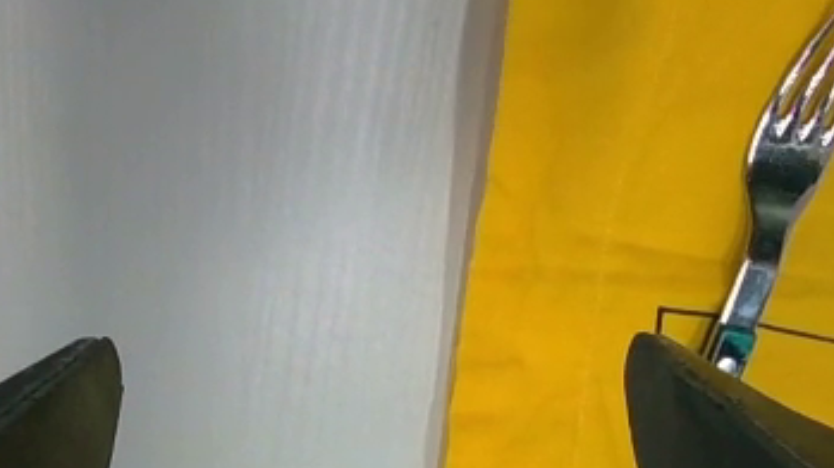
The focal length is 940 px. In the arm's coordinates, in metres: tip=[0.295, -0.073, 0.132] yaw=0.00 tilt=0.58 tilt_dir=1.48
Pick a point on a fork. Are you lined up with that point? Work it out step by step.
Fork: at (806, 118)
Where the gripper would land: (348, 187)
Offset right in the picture ~ 0.126 m
Offset up in the picture ~ 0.019 m
Picture right, in the arm's axes = (cos(yaw), sin(yaw)) = (cos(0.00), sin(0.00)) = (1.000, 0.000)
Picture up, in the arm's axes = (-sin(yaw), cos(yaw)) = (0.000, 1.000)
Move = offset right * picture right + offset up * picture up = 0.126 * (1.000, 0.000) + 0.019 * (0.000, 1.000) = (0.126, 0.019) m
Target = tip + move = (0.295, -0.073) + (0.126, 0.019) = (0.421, -0.054) m
Length of the move = sqrt(0.126**2 + 0.019**2) = 0.127 m
Lined up (within 0.02 m)? 0.127 >= 0.02, so no
